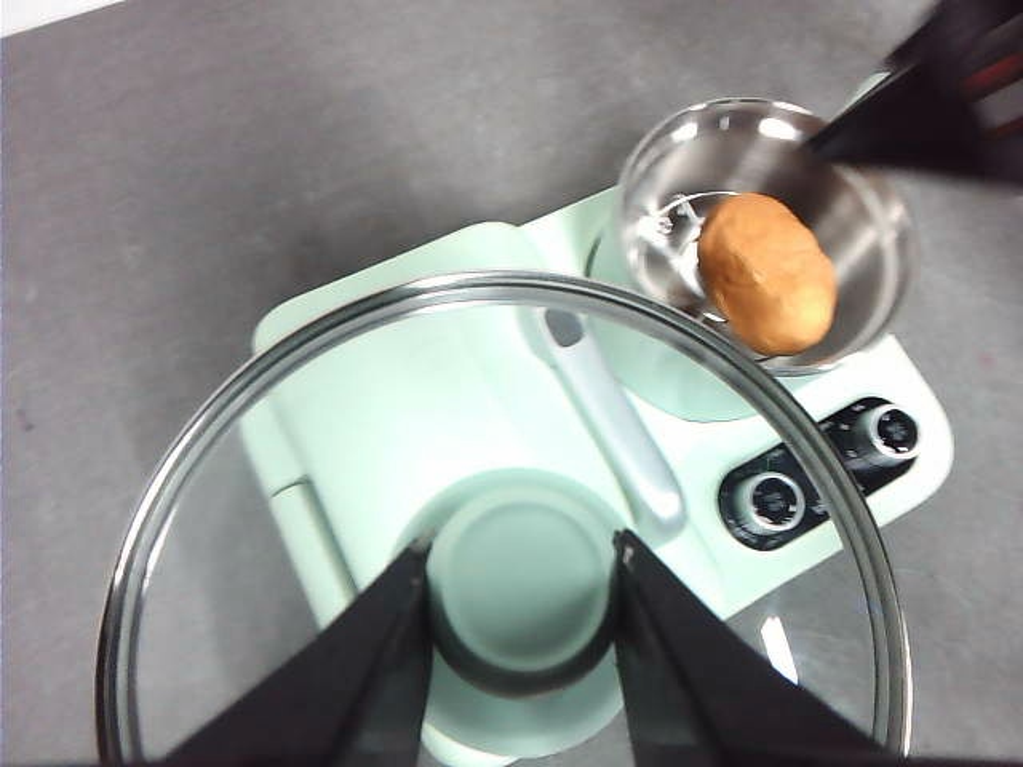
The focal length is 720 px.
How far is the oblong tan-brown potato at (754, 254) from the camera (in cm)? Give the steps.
Real size ≈ 8.8 cm
Endpoints: (720, 203), (813, 342)
Size in the image = √((813 - 720)² + (342 - 203)²) = 167 px
Depth = focal length · real size / size in the image = 720 · 8.8 / 167 = 37.9 cm
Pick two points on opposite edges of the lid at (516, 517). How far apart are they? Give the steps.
Real size ≈ 15.0 cm
Endpoints: (131, 522), (868, 514)
Size in the image = √((868 - 131)² + (522 - 514)²) = 737 px
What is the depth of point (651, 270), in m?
0.401
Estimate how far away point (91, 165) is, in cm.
49.6
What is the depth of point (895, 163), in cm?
30.6
